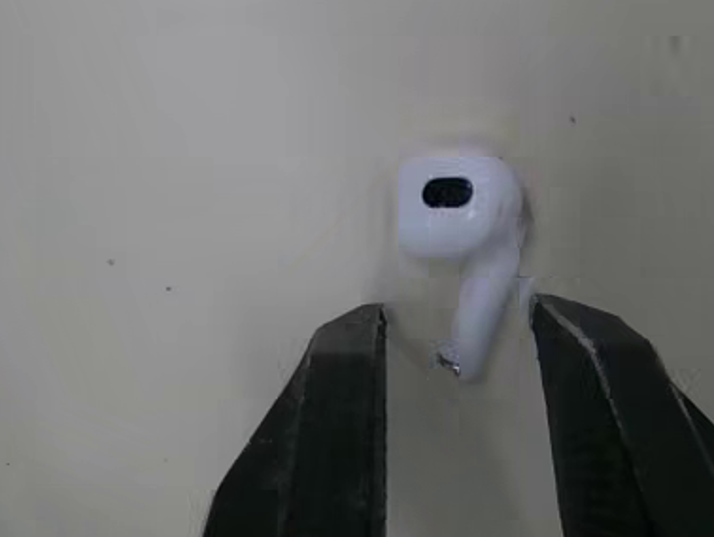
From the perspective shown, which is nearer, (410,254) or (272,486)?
(272,486)

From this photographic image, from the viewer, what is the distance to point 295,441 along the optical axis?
7.1 centimetres

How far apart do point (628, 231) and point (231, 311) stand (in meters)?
0.058

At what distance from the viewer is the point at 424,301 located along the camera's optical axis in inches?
4.06

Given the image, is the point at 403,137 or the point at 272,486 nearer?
the point at 272,486

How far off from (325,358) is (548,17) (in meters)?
0.053

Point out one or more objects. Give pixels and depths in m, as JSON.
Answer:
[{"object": "loose white earbud", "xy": [459, 212], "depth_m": 0.095}]

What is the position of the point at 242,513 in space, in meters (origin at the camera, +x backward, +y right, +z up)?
(-0.066, -0.010, -0.022)

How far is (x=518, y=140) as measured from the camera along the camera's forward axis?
97 millimetres

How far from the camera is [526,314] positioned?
0.330 ft

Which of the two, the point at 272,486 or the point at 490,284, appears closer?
the point at 272,486

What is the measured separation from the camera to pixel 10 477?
0.129 metres

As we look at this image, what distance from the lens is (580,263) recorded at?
0.098m

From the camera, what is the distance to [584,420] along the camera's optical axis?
76 mm

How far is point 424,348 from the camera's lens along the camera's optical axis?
0.104 metres

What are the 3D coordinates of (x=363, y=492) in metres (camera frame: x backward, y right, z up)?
(-0.065, 0.001, -0.020)

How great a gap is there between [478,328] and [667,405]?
1.35 inches
